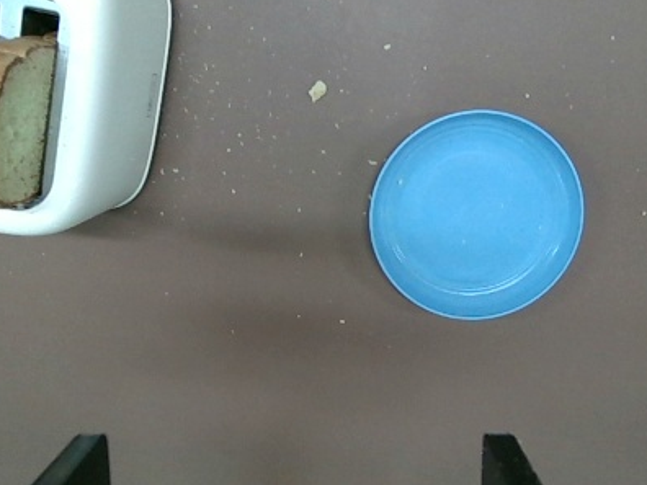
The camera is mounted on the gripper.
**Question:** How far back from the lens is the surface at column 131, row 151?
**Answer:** Roughly 20.8 in.

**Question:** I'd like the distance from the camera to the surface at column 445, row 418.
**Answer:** Around 26.0 in.

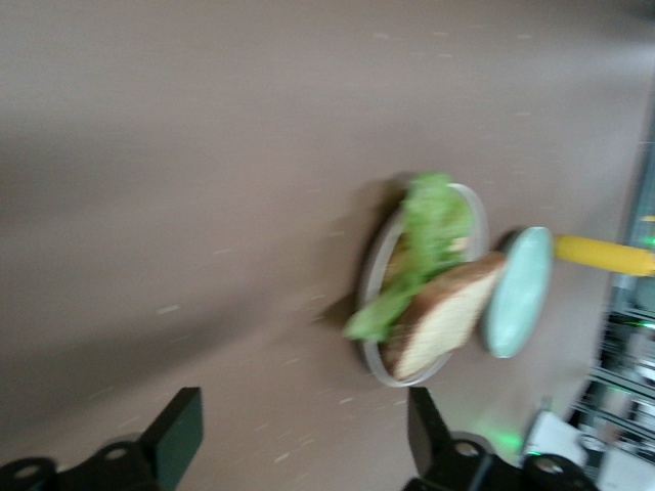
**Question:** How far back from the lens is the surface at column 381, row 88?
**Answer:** Roughly 12.1 in.

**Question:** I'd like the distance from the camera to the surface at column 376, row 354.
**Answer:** Around 13.7 in.

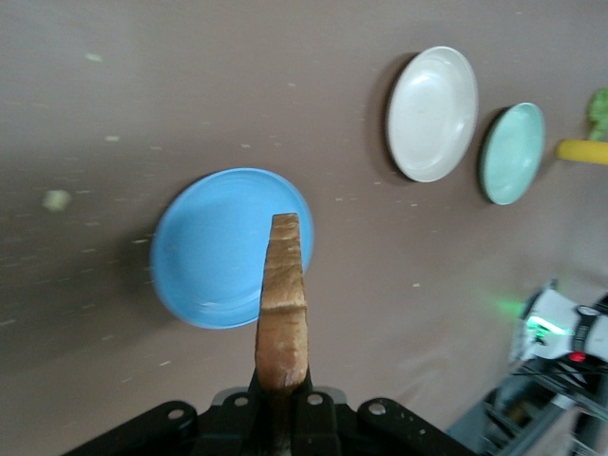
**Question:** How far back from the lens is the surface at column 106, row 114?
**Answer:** Roughly 13.4 in.

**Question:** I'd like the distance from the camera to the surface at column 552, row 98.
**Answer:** Around 30.7 in.

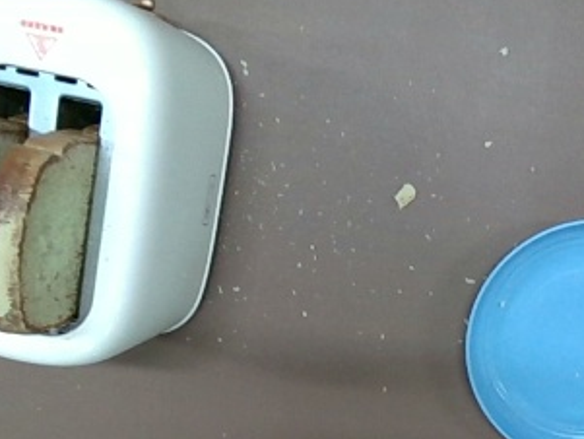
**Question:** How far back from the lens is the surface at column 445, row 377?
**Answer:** Roughly 23.4 in.

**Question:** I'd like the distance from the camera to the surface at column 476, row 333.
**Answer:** Around 22.5 in.

